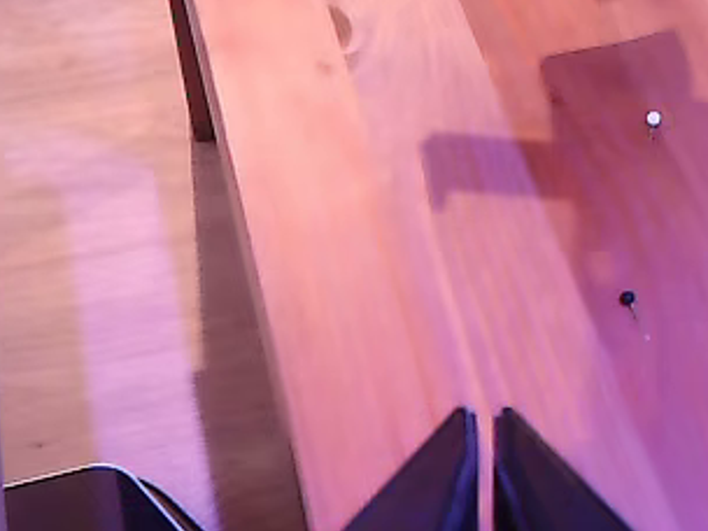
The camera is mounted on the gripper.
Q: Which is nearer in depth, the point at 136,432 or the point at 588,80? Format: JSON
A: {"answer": "point at 588,80"}
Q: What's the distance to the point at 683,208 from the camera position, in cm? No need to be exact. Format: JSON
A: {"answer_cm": 31}
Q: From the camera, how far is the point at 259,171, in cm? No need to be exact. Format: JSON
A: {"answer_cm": 31}
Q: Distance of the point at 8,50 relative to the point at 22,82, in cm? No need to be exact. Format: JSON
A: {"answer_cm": 6}
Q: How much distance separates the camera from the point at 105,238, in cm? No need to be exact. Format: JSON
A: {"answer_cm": 116}
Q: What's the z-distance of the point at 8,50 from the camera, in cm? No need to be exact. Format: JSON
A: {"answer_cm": 130}
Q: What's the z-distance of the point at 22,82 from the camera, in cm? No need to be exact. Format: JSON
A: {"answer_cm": 127}
